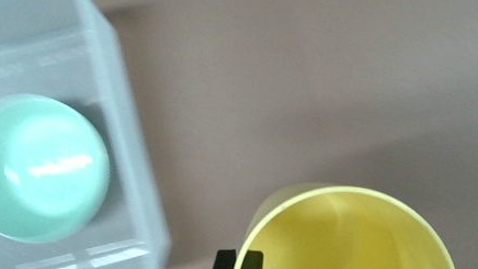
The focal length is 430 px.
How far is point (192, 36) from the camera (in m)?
0.40
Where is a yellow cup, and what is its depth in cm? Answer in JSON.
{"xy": [346, 247], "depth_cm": 21.1}
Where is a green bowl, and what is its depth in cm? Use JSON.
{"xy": [33, 161], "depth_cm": 39.2}
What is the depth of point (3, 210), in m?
0.37
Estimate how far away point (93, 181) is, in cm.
39.3
